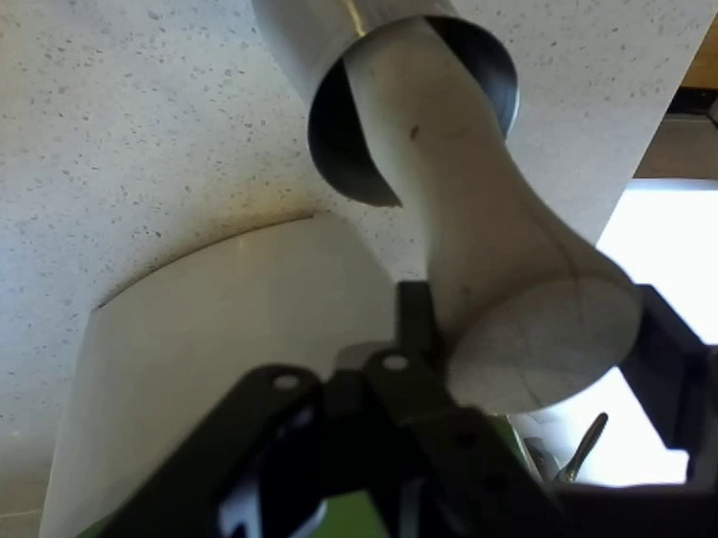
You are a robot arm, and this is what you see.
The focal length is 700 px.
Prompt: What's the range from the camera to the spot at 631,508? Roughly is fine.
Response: ~4 in.

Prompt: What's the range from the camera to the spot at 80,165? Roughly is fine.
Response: ~16 in.

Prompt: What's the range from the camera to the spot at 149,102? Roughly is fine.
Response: ~15 in.

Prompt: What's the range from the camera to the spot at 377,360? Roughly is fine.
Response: ~5 in.

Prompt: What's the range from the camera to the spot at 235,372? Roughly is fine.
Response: ~14 in.

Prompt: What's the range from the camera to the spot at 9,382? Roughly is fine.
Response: ~20 in.

